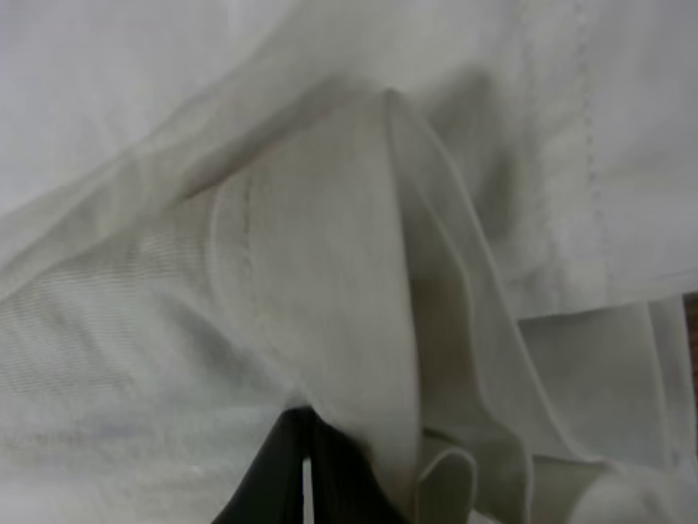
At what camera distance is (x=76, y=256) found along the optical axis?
0.11 metres

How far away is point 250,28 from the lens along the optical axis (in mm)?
84

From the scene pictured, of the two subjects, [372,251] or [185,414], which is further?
[185,414]

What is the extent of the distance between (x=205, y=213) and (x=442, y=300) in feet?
0.16

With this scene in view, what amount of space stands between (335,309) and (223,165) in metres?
0.04

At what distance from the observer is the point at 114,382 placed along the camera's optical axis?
0.353ft

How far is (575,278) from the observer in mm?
75

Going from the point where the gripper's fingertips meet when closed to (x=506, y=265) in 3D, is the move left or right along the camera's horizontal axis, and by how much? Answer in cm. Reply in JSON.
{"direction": "right", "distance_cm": 3.2}

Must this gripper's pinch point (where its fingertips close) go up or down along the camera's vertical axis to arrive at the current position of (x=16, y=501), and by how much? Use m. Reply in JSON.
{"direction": "down", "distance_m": 0.036}

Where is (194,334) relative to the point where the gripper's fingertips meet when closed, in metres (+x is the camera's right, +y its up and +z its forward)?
(-0.026, 0.019, 0.003)

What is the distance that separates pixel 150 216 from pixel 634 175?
8.8 centimetres

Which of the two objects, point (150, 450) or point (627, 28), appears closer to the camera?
point (627, 28)

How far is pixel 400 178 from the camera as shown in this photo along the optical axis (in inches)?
3.15

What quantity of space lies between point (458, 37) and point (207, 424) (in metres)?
0.09

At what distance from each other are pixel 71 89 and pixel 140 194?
0.092 ft

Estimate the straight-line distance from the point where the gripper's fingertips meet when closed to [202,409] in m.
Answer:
0.03

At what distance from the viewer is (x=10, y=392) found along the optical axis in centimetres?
11.9

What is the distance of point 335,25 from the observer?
80 mm

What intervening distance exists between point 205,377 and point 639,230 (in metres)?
0.08

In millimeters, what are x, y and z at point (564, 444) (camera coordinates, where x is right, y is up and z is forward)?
(36, -31, 81)

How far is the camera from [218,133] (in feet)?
0.30

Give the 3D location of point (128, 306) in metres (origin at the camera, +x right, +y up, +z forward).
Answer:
(-0.048, -0.010, 0.100)

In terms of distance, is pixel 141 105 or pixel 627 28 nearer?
pixel 627 28

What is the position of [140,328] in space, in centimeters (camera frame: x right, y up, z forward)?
(-4.6, -1.5, 10.1)

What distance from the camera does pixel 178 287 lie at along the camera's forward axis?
3.73 inches
